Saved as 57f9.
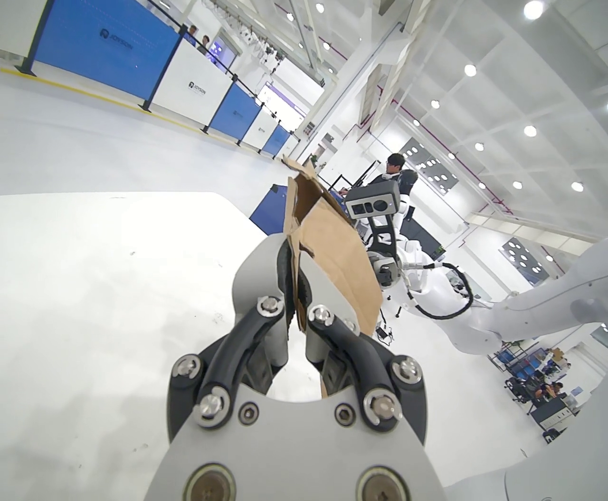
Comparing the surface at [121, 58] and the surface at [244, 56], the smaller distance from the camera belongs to the surface at [121, 58].
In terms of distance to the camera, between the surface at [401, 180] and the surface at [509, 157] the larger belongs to the surface at [509, 157].
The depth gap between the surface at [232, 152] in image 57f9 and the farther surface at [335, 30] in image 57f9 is 1.2 meters.
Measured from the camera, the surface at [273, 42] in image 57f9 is 5.5 meters away.
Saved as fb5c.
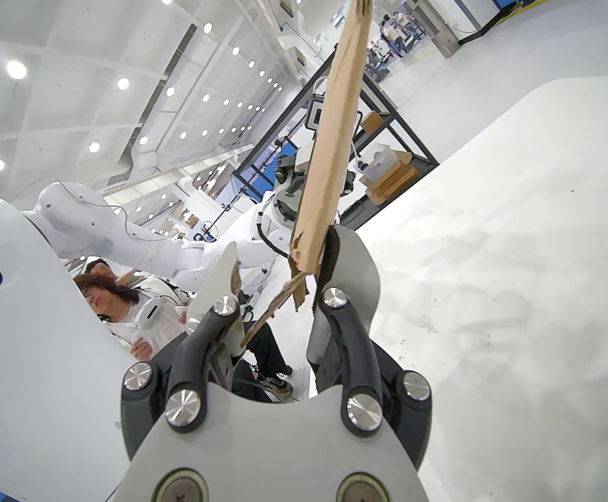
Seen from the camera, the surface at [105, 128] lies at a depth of 3.1 meters.
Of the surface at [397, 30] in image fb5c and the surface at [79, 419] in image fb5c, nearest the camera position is the surface at [79, 419] in image fb5c.
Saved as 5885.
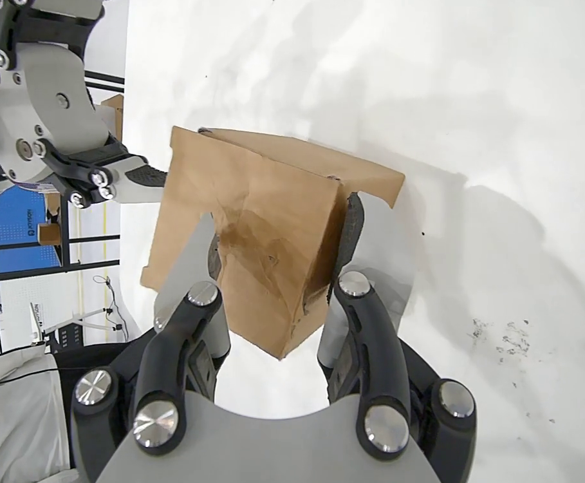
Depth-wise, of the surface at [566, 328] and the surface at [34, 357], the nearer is the surface at [566, 328].
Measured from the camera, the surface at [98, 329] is 2.5 meters away.
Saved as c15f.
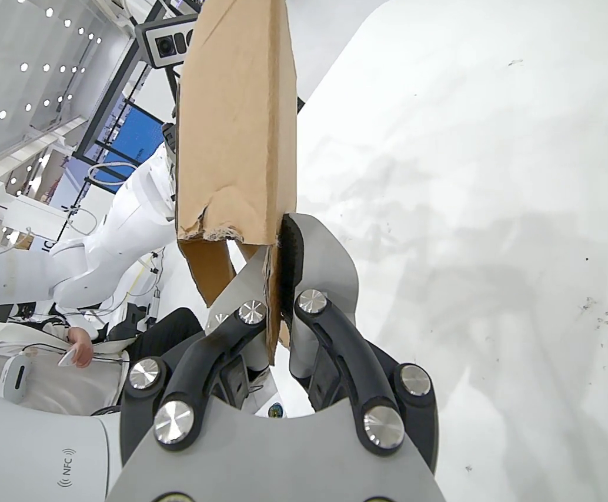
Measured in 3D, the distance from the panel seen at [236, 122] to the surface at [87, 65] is 6.5 meters.
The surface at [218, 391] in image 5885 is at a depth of 0.3 meters.
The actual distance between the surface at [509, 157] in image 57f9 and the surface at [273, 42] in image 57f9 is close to 6.5 meters.
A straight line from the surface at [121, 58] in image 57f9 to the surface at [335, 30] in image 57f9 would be 5.8 meters long.
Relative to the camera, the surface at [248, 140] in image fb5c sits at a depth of 5.5 meters.
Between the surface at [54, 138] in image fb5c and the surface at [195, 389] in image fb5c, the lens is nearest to the surface at [195, 389] in image fb5c.
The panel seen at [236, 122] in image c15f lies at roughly 0.1 meters from the camera.
